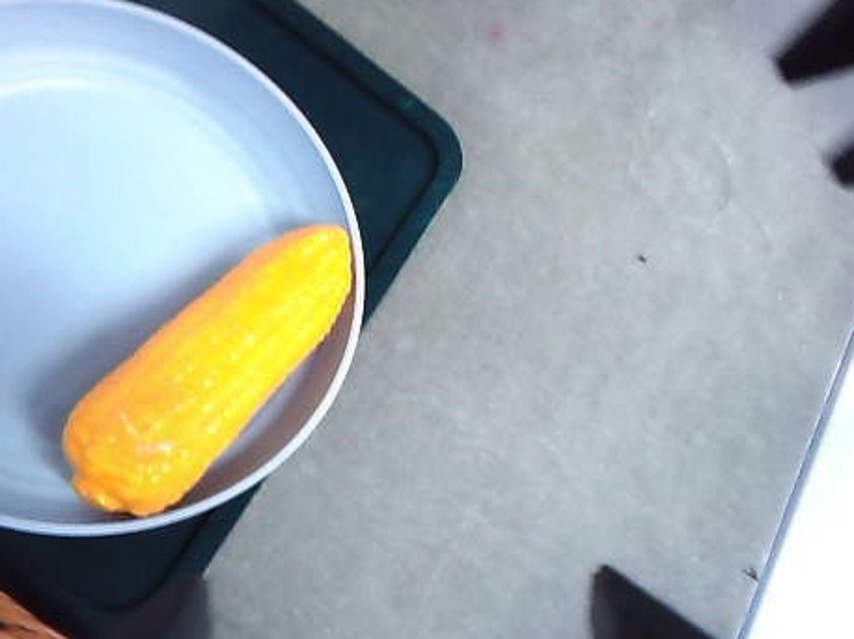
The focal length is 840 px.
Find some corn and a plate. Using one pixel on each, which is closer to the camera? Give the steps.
Corn: at (166, 412), depth ≈ 28.4 cm
Plate: at (34, 170), depth ≈ 32.7 cm
Compare the depths: 28.4 < 32.7
Closer: corn
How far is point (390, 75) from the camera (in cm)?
39.8
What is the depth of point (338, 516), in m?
0.345
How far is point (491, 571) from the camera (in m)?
0.363
